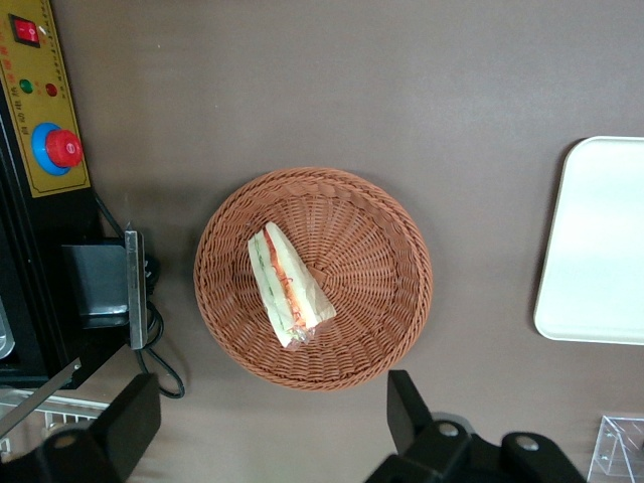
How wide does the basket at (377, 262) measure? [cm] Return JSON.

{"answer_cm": 29.1}

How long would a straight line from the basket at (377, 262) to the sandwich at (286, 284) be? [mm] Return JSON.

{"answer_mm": 131}

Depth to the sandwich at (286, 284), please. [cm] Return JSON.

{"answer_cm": 44.1}

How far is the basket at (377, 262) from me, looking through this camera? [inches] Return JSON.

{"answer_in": 19.9}

